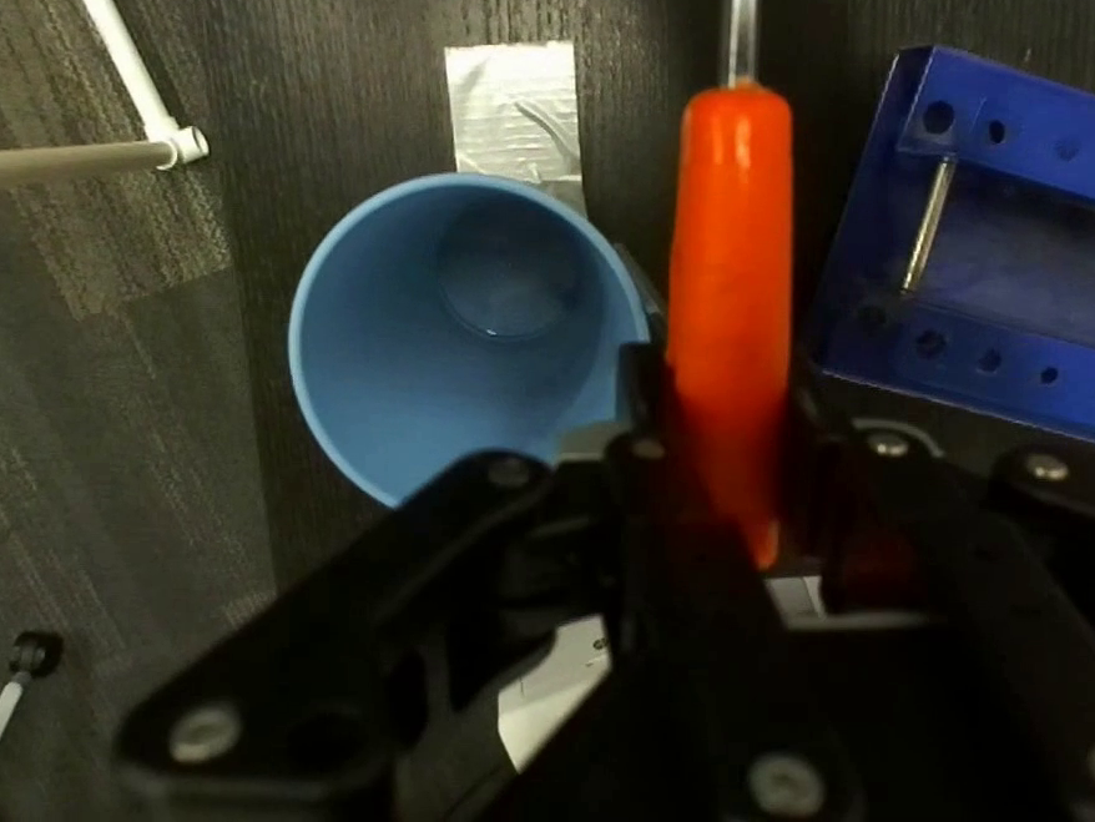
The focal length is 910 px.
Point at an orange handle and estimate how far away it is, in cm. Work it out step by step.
Position in the image: (732, 215)
Edge pixels: (668, 321), (789, 325)
Size in the image = sqrt((789 - 668)^2 + (325 - 321)^2) = 121 px
Physical size ≈ 2.1 cm
Distance from the camera = focal length * physical size / size in the image = 910 * 2.1 / 121 = 15.8 cm
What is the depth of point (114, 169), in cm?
105.7
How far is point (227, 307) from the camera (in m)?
1.31
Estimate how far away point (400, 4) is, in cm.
33.0
